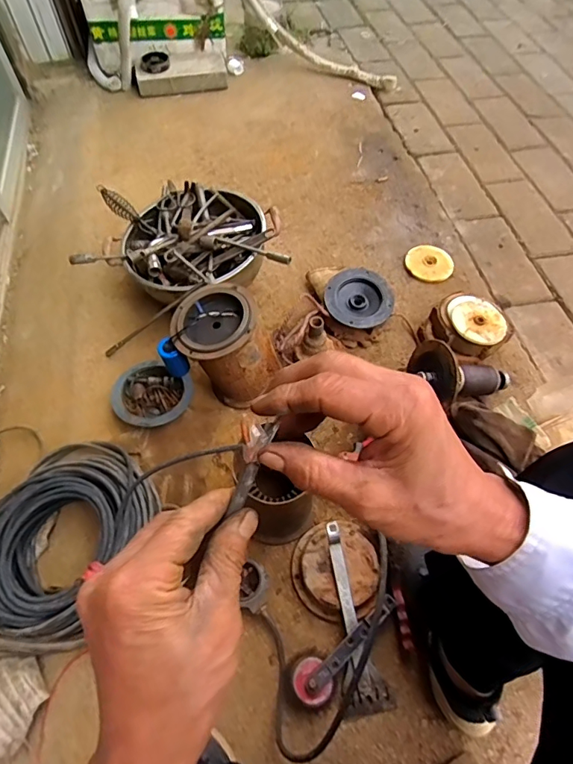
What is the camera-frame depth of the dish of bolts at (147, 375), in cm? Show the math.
Opposite edges: (110, 394), (193, 394)
Physical size parallel to the image plane ≈ 15.8 cm
Size in pixels = 193 - 110 = 83 px
Focal length ≈ 470 px
Distance from the camera = focal length × physical size / size in pixels = 470 × 15.8 / 83 = 89.5 cm
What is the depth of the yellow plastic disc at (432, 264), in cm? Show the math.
Opposite edges: (403, 264), (454, 264)
Physical size parallel to the image plane ≈ 11.9 cm
Size in pixels = 454 - 403 = 51 px
Distance from the camera = focal length × physical size / size in pixels = 470 × 11.9 / 51 = 109.7 cm
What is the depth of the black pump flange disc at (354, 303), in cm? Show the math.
Opposite edges: (322, 299), (394, 299)
Physical size parallel to the image plane ≈ 14.9 cm
Size in pixels = 394 - 322 = 72 px
Distance from the camera = focal length × physical size / size in pixels = 470 × 14.9 / 72 = 97.3 cm
